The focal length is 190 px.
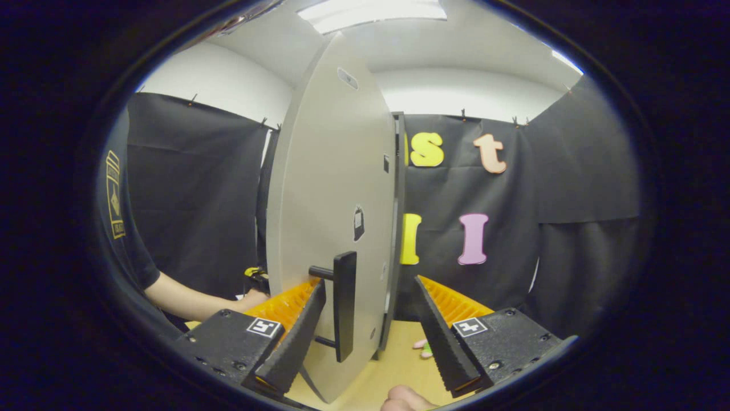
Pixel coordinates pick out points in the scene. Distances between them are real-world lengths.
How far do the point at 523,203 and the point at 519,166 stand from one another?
0.783 ft

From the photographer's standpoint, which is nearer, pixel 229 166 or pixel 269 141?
pixel 229 166

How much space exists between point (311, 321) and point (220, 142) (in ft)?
3.594

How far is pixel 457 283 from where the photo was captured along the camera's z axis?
29.78 inches

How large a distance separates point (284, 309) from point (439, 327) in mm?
95

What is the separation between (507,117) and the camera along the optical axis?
795mm

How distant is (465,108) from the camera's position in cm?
91.5

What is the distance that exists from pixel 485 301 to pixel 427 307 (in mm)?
922

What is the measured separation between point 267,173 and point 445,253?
1.086m

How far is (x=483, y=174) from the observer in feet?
2.669

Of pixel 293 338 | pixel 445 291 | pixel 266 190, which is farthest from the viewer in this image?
pixel 266 190

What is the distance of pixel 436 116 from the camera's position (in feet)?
3.149

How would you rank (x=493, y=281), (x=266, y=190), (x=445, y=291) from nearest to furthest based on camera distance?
(x=445, y=291) → (x=493, y=281) → (x=266, y=190)

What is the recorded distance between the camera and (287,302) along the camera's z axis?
10.2cm

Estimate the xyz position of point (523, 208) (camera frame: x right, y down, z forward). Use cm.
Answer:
(81.1, -1.3, 69.9)

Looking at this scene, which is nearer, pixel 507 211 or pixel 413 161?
pixel 507 211

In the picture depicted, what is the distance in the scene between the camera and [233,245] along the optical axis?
0.802 m

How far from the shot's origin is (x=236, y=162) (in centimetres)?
80.4

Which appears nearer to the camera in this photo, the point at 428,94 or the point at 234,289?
the point at 234,289

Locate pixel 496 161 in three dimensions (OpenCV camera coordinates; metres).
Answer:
(0.709, -0.301, 0.794)

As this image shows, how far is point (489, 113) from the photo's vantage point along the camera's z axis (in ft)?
2.787

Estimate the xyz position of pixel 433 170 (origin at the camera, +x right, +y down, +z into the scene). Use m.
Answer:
(0.353, -0.237, 0.914)

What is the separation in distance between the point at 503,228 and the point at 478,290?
0.378 m
